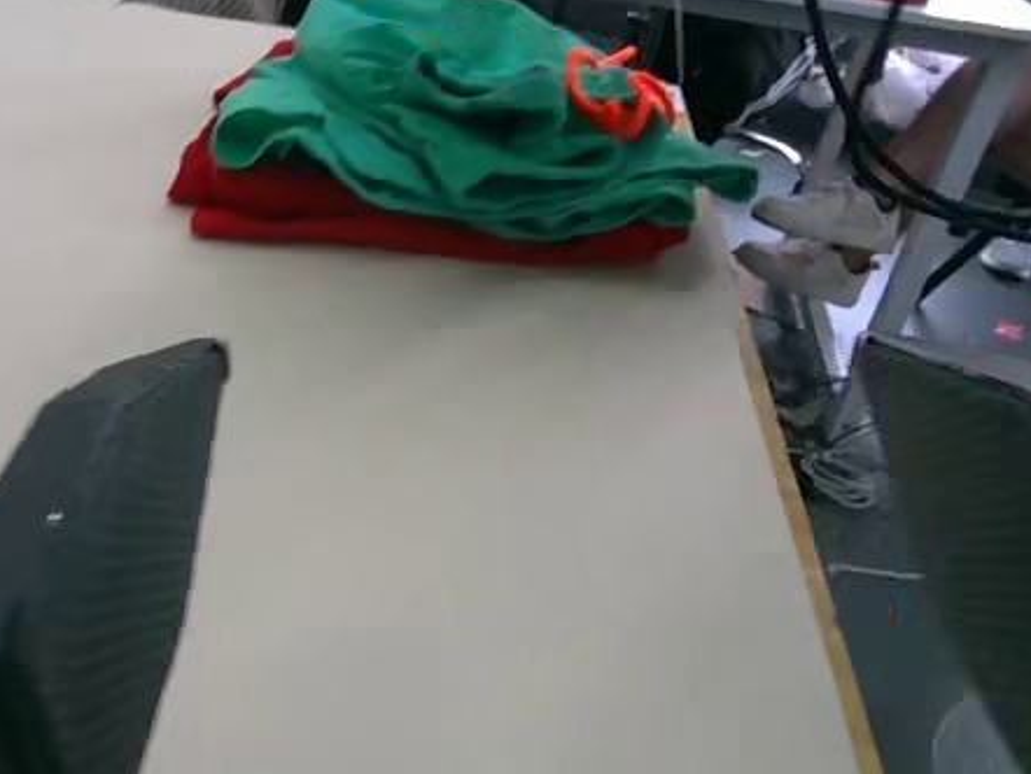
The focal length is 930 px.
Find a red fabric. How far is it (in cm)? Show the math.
Pixel: (262, 203)
Edge pixels: (179, 172), (586, 265)
Size in the image = √((586 - 179)² + (265 - 172)²) = 417 px
Physical size ≈ 18.3 cm
Depth = focal length × physical size / size in the image = 930 × 18.3 / 417 = 40.8 cm
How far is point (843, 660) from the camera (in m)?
0.234
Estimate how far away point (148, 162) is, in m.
0.451
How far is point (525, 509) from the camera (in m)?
0.267
